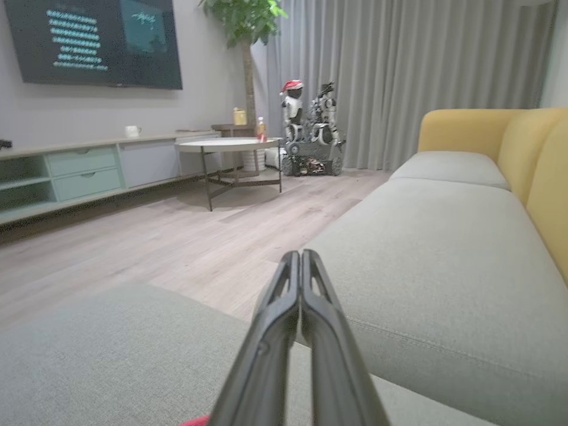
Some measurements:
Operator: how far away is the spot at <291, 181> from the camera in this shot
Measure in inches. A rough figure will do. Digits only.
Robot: 119
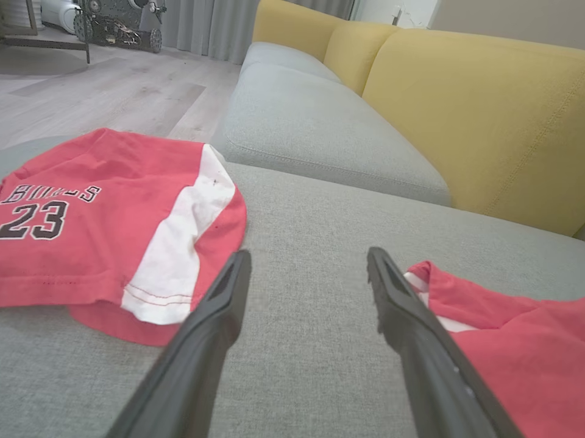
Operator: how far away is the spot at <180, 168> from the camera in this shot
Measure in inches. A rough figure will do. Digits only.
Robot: 12
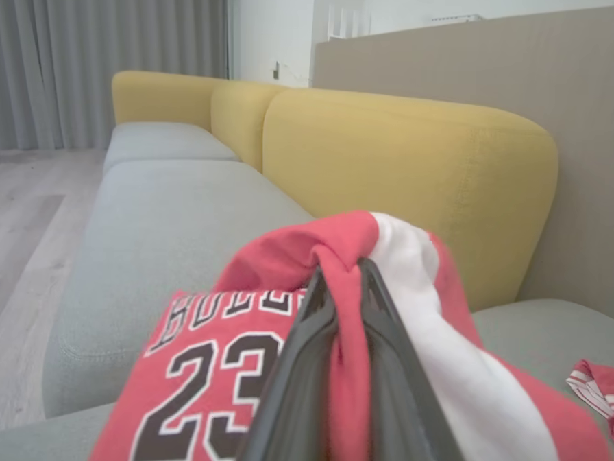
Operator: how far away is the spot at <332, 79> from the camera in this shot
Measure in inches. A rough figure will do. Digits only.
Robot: 61
